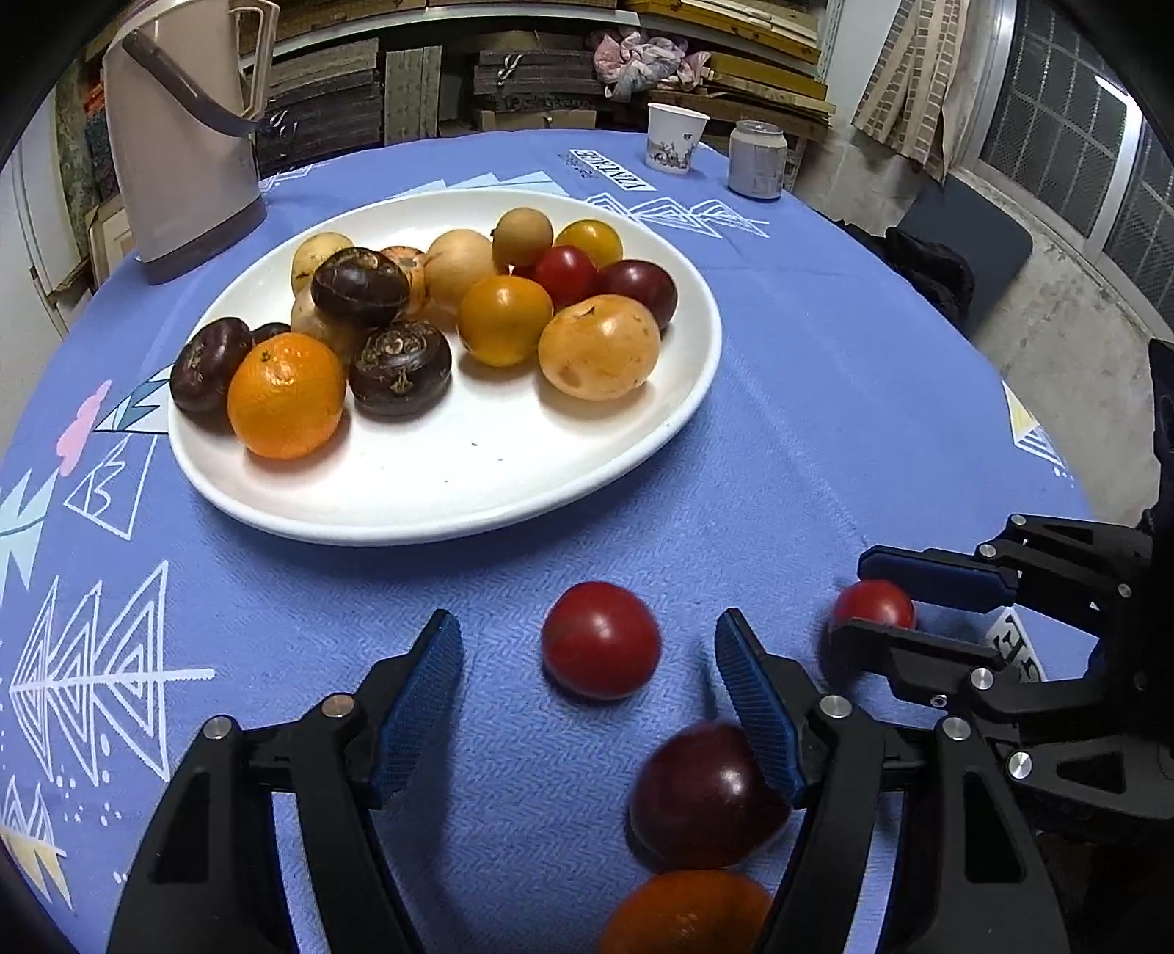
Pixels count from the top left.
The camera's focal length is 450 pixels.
1. If you moved straight from the lens to each object at the same pace, which trip, to the red tomato at x=601, y=641 or the can at x=757, y=161, would be slower?
The can
2. With one ping from a sonar on the camera, would it pick up the echo off the red tomato at x=601, y=641 after the one off the paper cup at x=676, y=140?
No
